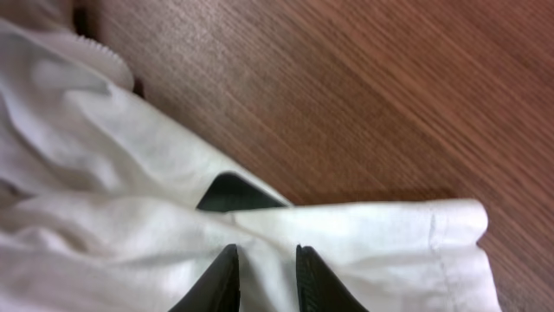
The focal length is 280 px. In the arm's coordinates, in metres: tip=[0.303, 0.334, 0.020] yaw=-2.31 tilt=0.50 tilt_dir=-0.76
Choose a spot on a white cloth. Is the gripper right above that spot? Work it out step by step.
White cloth: at (110, 245)
Going straight down, the gripper lands at: (273, 247)
Gap right in the image ≈ -0.061 m
Gap up in the image ≈ 0.001 m
Image right, in the arm's axes = (cos(yaw), sin(yaw)) = (cos(-2.31), sin(-2.31)) = (-0.674, -0.739)
Image up, in the arm's axes = (-sin(yaw), cos(yaw)) = (0.739, -0.674)
Move = gap right × image right + gap up × image up = -0.061 × (-0.674, -0.739) + 0.001 × (0.739, -0.674) = (0.042, 0.044) m
Target = tip + move = (0.303, 0.334) + (0.042, 0.044) = (0.345, 0.378) m
Length of the move = √(0.042² + 0.044²) = 0.061 m
Lined up (within 0.02 m)? 0.061 ≥ 0.02, so no
